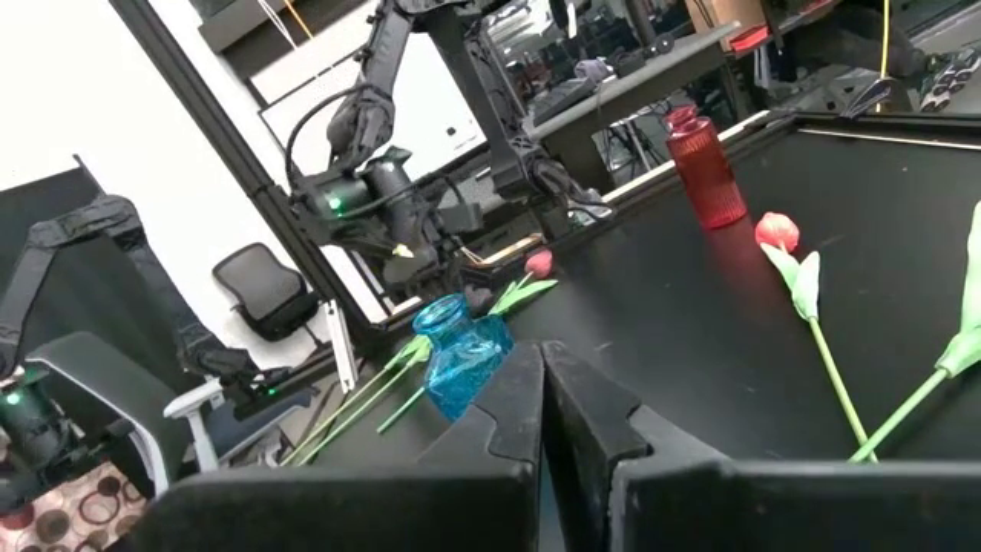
How far are the pincers' tips from the blue vase, in millimeters?
Answer:
277 millimetres.
